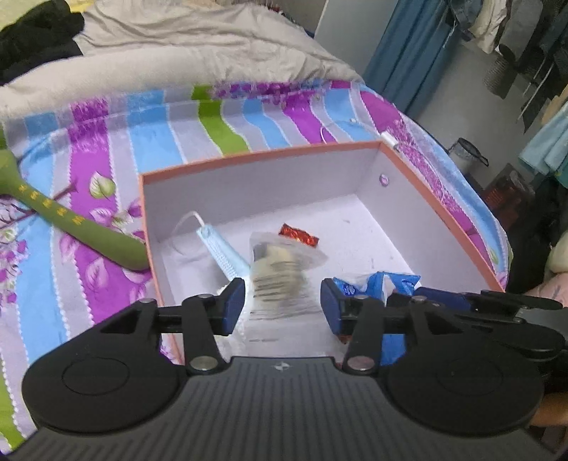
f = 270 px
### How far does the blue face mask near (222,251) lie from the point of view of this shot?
~246 millimeters

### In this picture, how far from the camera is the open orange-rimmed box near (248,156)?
~280 millimeters

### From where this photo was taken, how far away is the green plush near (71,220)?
~267 millimeters

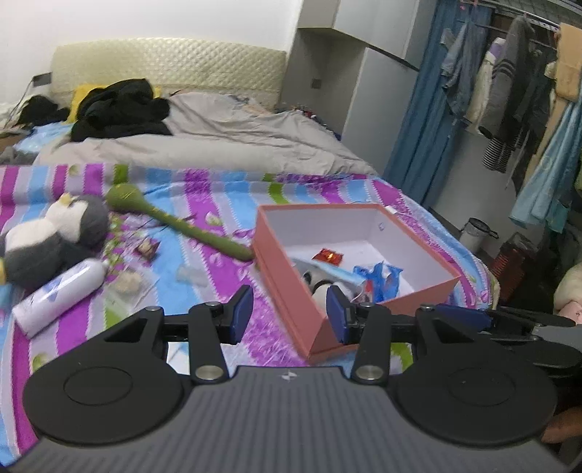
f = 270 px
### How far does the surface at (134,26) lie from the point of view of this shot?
~1257 millimeters

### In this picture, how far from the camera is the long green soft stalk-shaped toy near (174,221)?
~597 millimeters

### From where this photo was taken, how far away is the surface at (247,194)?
~801 millimeters

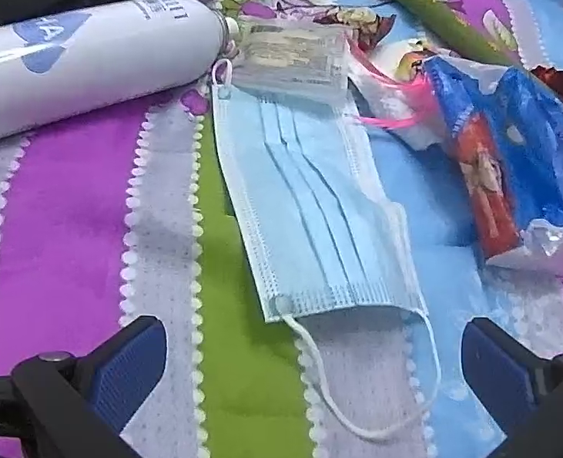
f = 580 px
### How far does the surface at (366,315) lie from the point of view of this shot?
~276 millimeters

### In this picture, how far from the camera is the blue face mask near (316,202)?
~294 millimeters

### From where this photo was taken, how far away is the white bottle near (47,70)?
~271 millimeters

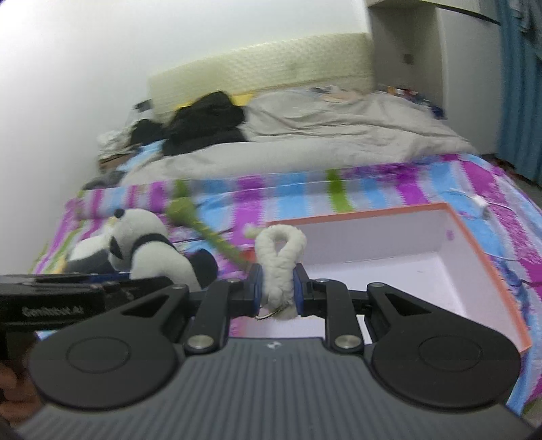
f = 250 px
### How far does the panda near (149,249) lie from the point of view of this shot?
~173 millimeters

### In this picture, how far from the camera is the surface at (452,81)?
~1285 millimeters

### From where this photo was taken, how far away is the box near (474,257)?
~280 millimeters

